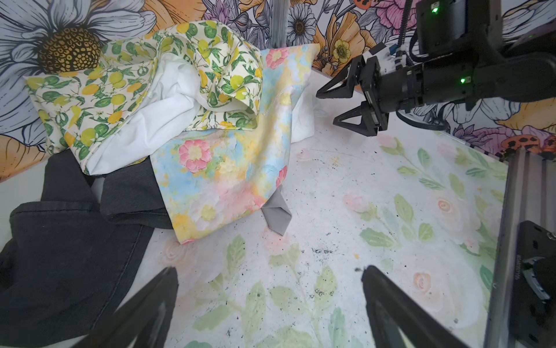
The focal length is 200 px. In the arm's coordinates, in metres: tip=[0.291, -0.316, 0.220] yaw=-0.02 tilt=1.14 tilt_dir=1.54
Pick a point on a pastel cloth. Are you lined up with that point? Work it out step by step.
Pastel cloth: at (225, 168)
Where the gripper would land if lowered vertically: (265, 315)
Offset right in the picture ≈ -0.061 m
Offset up in the picture ≈ 0.161 m
Picture right, in the arm's axes = (cos(yaw), sin(yaw)) = (cos(-0.02), sin(-0.02)) = (1.000, -0.020)
Picture up, in the arm's axes = (-sin(yaw), cos(yaw)) = (0.020, 1.000)
Move = offset right · picture right + offset up · picture up = -0.061 · (1.000, -0.020) + 0.161 · (0.020, 1.000) = (-0.058, 0.162) m
Goal = tip + move = (0.291, -0.316) + (-0.058, 0.162) = (0.233, -0.154) m
Length of the move = √((-0.058)² + 0.162²) = 0.172 m
Lined up (within 0.02 m)? 0.172 ≥ 0.02, so no
